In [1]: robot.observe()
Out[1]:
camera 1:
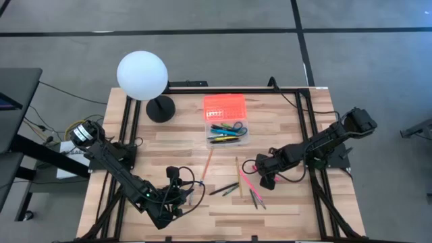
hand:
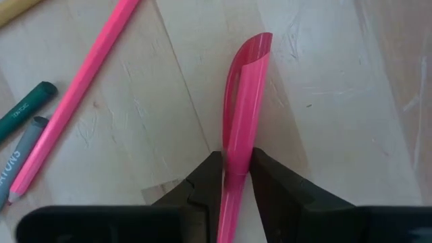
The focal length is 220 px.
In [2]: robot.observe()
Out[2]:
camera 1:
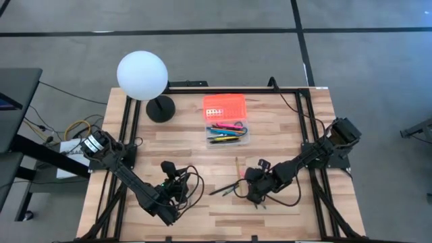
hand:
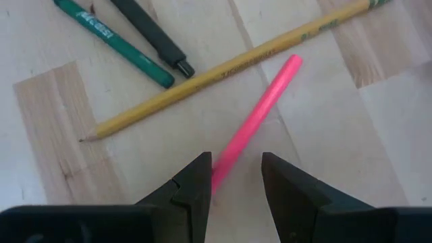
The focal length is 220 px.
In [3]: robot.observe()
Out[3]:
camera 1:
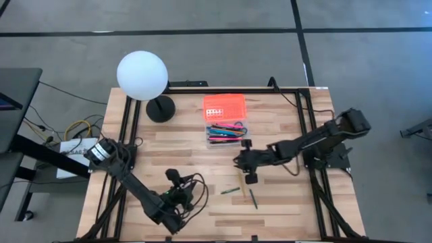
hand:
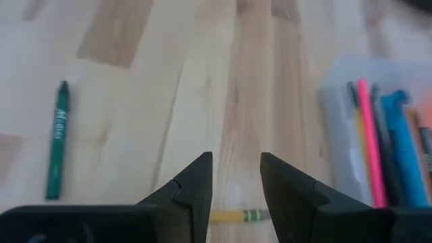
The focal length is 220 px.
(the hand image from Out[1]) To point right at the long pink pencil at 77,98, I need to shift 7.5 cm left and 3.1 cm up.
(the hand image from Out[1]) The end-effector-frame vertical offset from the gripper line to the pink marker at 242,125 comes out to 2.2 cm up.
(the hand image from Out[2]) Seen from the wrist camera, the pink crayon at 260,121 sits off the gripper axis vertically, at 1.6 cm up.
